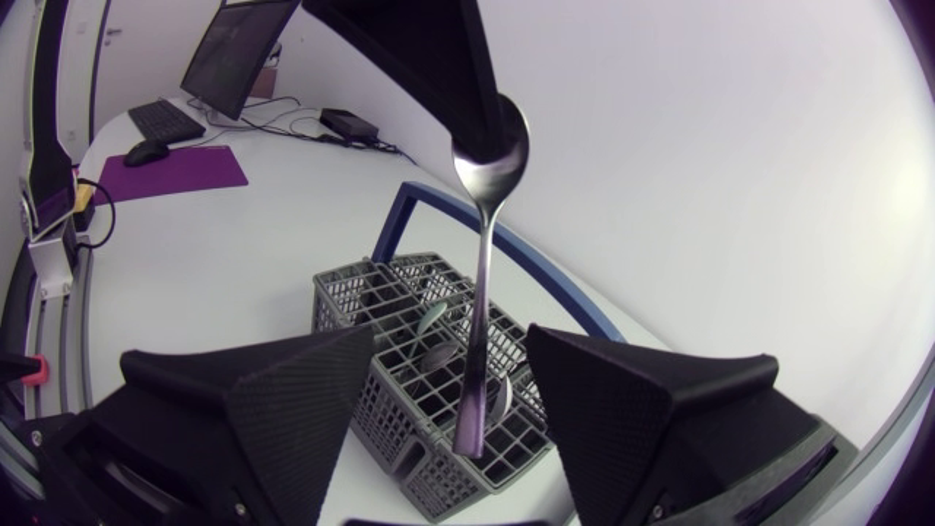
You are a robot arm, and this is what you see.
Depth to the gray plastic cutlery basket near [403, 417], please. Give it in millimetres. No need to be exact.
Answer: 209 millimetres
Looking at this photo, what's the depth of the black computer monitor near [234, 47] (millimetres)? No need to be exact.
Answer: 716 millimetres
